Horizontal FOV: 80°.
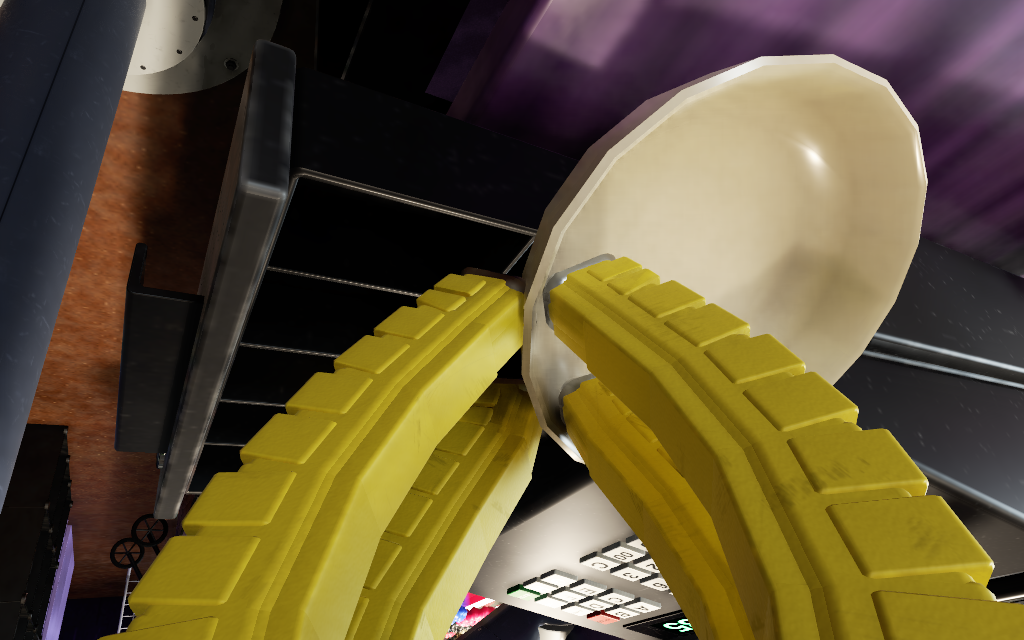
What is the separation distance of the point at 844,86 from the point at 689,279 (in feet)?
0.195

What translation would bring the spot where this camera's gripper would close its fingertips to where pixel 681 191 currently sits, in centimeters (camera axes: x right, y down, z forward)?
(3.4, -4.0, 0.8)

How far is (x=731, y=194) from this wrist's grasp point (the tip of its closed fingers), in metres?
0.065

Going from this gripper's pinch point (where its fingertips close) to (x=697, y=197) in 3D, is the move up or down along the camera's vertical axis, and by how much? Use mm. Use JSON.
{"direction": "up", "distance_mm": 39}

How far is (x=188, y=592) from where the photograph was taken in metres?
0.073

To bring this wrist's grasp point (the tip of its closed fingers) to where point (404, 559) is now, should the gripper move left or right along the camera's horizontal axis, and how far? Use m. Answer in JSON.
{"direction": "left", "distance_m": 0.028}

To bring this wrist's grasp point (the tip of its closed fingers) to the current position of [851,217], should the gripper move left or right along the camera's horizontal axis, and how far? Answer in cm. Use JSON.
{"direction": "right", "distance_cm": 8.4}

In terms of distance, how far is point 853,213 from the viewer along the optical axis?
16.6 cm

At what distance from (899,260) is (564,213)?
103 mm

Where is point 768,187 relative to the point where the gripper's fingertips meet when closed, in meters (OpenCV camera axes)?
(0.060, -0.043, 0.017)

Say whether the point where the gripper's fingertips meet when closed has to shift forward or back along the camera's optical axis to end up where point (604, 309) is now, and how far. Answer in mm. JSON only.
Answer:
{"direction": "back", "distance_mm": 29}

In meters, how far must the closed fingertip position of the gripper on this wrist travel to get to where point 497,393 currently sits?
0.016

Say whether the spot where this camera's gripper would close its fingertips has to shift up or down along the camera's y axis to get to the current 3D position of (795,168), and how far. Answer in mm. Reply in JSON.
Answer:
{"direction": "up", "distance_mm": 48}

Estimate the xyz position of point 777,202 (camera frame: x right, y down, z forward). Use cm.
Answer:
(7.3, -3.2, 16.7)

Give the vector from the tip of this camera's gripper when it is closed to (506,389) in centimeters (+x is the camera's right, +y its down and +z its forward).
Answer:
(-1.0, 0.9, 0.2)

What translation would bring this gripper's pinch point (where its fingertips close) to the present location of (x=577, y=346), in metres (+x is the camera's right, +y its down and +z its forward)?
(0.005, -0.002, -0.022)

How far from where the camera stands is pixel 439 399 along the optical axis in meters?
0.108

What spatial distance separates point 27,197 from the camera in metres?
0.642

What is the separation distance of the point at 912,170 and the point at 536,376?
0.338 ft

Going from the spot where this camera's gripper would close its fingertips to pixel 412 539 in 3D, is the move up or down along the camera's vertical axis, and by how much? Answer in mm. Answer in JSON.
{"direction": "down", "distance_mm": 33}
